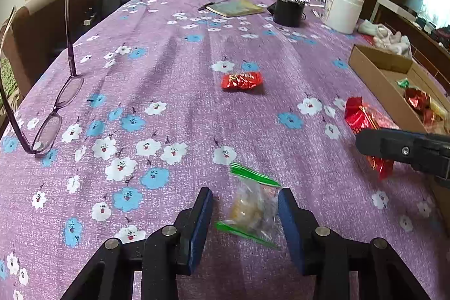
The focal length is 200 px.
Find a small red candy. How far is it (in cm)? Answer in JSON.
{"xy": [242, 81], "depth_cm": 19.2}
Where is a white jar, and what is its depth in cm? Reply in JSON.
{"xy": [343, 10], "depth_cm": 33.9}
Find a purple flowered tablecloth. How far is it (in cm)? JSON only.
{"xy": [183, 112], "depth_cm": 17.4}
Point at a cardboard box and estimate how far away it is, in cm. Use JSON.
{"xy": [377, 79], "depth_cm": 21.9}
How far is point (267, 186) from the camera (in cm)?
14.0
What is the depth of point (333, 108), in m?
0.203
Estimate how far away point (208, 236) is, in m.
0.114
